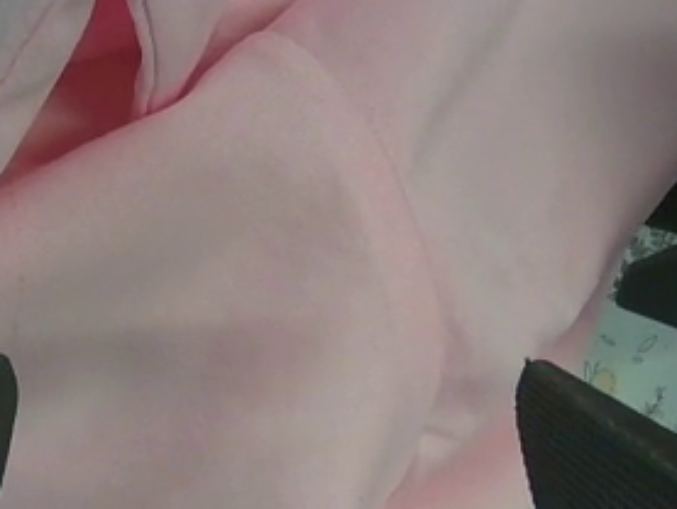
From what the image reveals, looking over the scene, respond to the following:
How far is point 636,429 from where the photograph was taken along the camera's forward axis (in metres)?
0.114

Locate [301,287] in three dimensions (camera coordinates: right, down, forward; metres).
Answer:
(-0.008, 0.007, 0.194)

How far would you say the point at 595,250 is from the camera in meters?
0.254

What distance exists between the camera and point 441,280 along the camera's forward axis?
0.213 meters

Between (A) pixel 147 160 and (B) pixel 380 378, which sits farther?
(B) pixel 380 378

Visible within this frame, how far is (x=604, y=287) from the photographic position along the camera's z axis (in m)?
0.294

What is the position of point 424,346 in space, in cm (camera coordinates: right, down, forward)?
(1.8, 2.0, 21.1)

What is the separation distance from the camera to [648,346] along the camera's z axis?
12.38 inches

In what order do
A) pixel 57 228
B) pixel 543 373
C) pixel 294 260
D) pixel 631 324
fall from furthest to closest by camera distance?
pixel 631 324 → pixel 294 260 → pixel 57 228 → pixel 543 373

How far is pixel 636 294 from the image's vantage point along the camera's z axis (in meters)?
0.247

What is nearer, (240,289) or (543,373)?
(543,373)

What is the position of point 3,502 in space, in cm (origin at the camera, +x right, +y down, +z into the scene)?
(-6.6, 4.9, 18.3)

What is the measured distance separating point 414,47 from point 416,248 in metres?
0.043

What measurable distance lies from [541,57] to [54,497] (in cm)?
15.1

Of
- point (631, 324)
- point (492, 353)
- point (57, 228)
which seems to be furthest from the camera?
point (631, 324)

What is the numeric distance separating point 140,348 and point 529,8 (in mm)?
123

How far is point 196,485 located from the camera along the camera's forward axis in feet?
0.642

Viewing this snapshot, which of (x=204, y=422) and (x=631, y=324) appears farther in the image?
(x=631, y=324)

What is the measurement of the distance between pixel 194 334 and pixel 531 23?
4.43 inches

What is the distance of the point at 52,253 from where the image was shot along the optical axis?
171mm

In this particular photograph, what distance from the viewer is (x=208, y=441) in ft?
0.640

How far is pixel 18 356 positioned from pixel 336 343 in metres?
0.064
